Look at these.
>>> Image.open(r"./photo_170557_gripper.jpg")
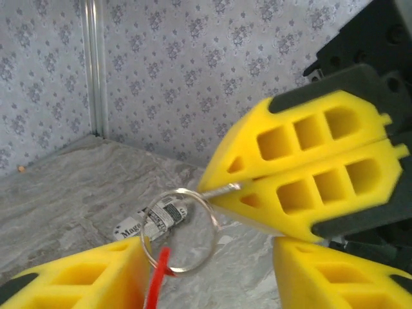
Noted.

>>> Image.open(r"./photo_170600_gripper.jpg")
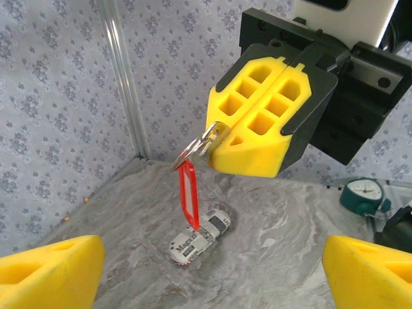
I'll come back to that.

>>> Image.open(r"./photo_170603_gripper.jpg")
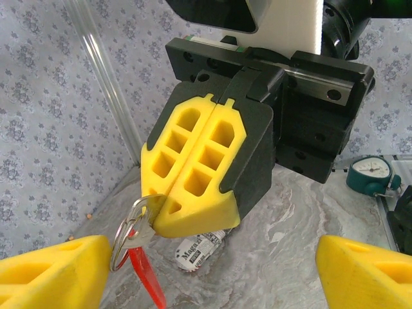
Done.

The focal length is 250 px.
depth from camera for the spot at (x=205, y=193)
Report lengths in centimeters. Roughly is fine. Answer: 10 centimetres
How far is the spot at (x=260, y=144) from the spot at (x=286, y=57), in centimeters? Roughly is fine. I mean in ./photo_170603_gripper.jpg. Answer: 5 centimetres
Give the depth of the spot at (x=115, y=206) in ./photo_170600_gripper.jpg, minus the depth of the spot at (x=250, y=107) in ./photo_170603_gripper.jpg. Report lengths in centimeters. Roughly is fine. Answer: 59 centimetres
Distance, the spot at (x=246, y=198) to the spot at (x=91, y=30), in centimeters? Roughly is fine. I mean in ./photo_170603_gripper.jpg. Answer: 79 centimetres
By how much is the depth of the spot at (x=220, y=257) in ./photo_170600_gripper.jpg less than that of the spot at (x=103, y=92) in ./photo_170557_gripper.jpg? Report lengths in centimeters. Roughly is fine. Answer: 28 centimetres
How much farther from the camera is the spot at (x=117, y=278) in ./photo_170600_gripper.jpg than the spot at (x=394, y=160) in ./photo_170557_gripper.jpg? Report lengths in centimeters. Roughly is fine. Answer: 43 centimetres
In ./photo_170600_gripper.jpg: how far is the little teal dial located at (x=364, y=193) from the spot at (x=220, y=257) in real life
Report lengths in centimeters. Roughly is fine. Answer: 37 centimetres
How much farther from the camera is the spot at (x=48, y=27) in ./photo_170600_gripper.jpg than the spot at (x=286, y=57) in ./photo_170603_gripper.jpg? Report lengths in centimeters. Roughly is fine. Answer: 47 centimetres
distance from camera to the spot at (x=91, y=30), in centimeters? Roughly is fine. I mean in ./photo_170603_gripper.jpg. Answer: 72 centimetres
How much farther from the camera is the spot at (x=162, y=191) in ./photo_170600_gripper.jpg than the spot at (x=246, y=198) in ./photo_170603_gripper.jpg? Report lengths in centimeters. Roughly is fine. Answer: 62 centimetres
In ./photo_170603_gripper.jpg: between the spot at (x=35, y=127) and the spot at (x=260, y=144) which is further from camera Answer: the spot at (x=35, y=127)
